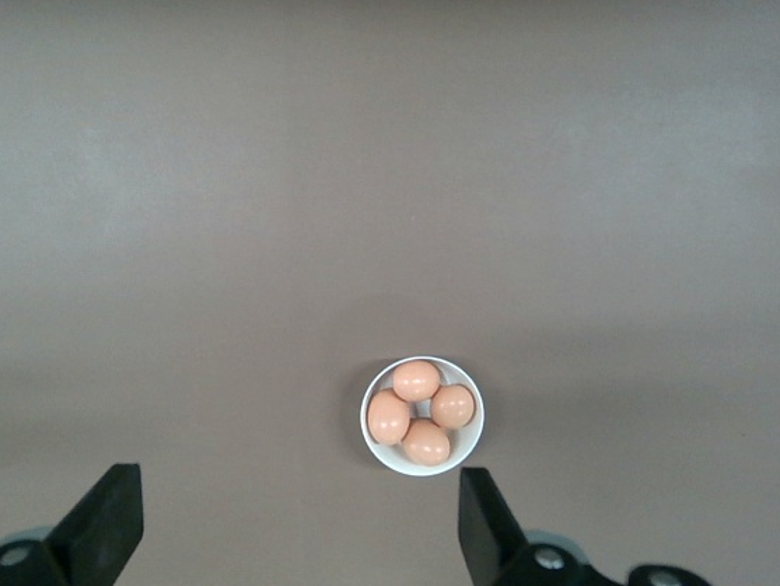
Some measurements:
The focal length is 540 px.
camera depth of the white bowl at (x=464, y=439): 53.7 cm
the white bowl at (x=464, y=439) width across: 12.1 cm
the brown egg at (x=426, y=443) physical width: 4.5 cm
